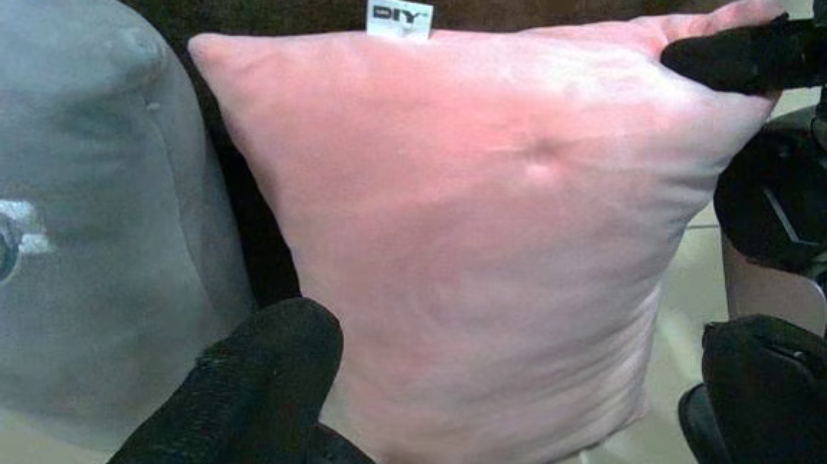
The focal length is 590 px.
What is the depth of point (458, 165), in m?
0.280
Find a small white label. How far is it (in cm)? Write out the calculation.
Position in the image: (397, 16)
Endpoints: (366, 14), (430, 24)
Span in the image = √((430 - 366)² + (24 - 14)²) = 65 px
True span ≈ 3.1 cm
Depth = focal length × true span / span in the image = 590 × 3.1 / 65 = 28.1 cm
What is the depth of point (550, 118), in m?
0.278
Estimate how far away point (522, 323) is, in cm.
35.8
